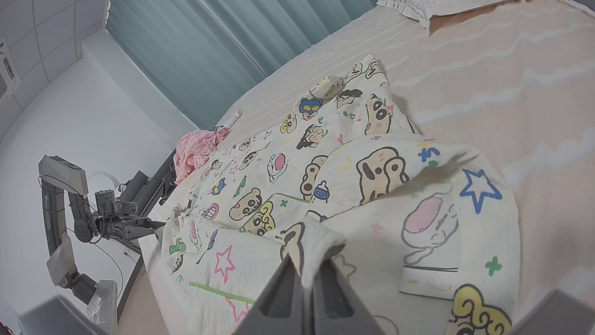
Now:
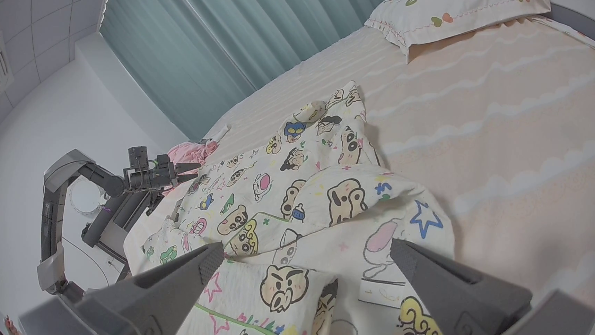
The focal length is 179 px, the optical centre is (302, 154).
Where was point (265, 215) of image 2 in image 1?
[283, 196]
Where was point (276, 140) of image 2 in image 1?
[291, 118]
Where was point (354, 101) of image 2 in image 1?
[375, 73]
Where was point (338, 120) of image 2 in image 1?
[359, 93]
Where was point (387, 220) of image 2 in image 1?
[428, 195]
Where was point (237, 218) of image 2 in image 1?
[251, 202]
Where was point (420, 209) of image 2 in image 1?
[471, 180]
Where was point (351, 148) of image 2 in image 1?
[379, 116]
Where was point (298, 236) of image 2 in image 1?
[322, 218]
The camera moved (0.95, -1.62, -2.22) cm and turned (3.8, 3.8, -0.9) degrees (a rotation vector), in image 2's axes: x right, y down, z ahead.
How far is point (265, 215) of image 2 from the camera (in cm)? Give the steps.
Same point in image 1: (283, 196)
Lens distortion: small
Corrected for the turn = (283, 196) rotated by (-3.8, -3.8, 0.9) degrees = (270, 209)
Shift in y = 209 - 215 = -6 px, too small to triangulate
Estimated depth ≈ 19.8 cm
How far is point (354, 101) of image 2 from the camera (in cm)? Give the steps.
Same point in image 1: (375, 73)
Lens distortion: too large to triangulate
Estimated depth ≈ 27.4 cm
